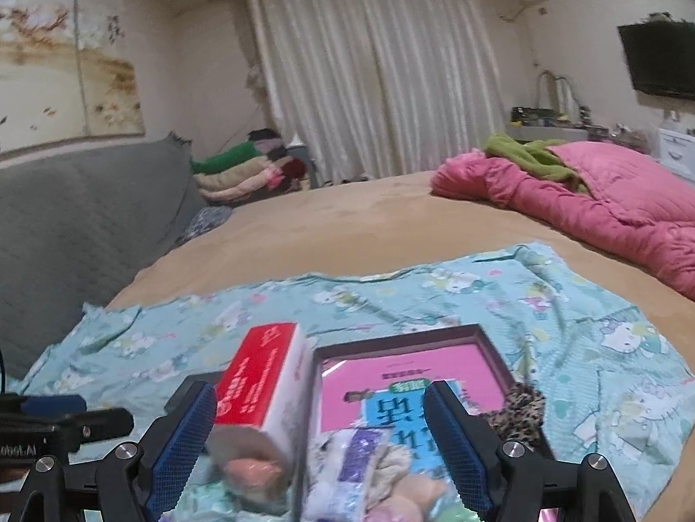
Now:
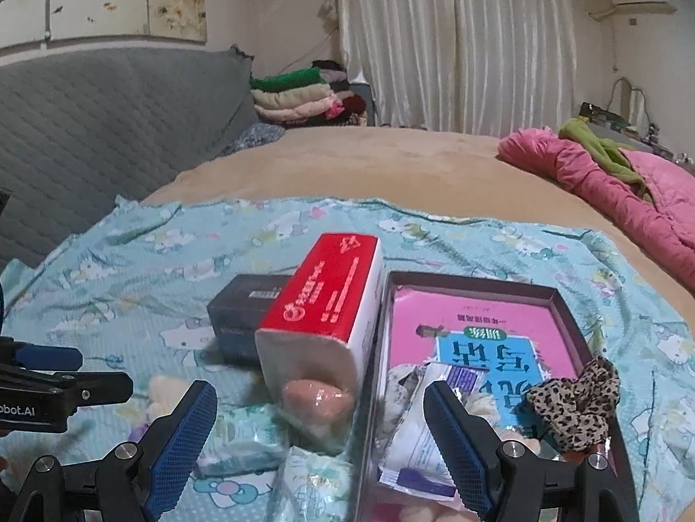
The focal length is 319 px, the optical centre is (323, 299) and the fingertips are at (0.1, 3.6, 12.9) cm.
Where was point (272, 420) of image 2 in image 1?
[225, 493]
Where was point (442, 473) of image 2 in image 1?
[348, 519]
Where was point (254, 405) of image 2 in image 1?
[212, 483]
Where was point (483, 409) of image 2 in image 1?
[395, 460]
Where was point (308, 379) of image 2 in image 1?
[242, 458]
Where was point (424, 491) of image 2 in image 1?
out of view
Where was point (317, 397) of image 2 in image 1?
[249, 471]
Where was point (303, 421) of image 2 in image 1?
[243, 491]
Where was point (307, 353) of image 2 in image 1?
[236, 439]
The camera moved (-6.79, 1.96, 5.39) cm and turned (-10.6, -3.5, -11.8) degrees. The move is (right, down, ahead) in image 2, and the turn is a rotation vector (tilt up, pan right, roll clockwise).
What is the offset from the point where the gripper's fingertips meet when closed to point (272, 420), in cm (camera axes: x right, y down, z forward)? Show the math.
Match in image 1: (225, 493)
Lens distortion: too large to triangulate
Depth ≈ 23.3 cm
Right of the camera ≈ -4.0 cm
Down from the camera ≈ 9.4 cm
Offset = (right, down, depth) − fingertips = (-4.0, 9.4, 23.3) − (0.1, 3.6, 12.9) = (-4.1, 5.8, 10.4) cm
Would closing now pinch that exact spot? no
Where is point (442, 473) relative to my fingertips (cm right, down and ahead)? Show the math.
Match in image 1: (348, 519)
Lens distortion: too large to triangulate
Depth ≈ 15.5 cm
Right of the camera ≈ 6.9 cm
Down from the camera ≈ 10.1 cm
Offset = (right, down, depth) − fingertips = (6.9, 10.1, 15.5) − (0.1, 3.6, 12.9) = (6.8, 6.5, 2.6) cm
Would closing now pinch that exact spot? no
